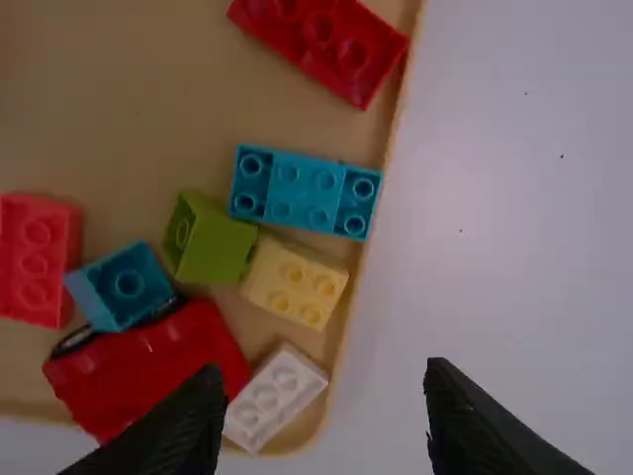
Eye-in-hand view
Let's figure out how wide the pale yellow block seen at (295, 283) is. 4.5 cm
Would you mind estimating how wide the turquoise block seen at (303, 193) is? 3.2 cm
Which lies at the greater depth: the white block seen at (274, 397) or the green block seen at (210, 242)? the white block
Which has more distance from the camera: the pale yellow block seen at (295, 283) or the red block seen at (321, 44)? the pale yellow block
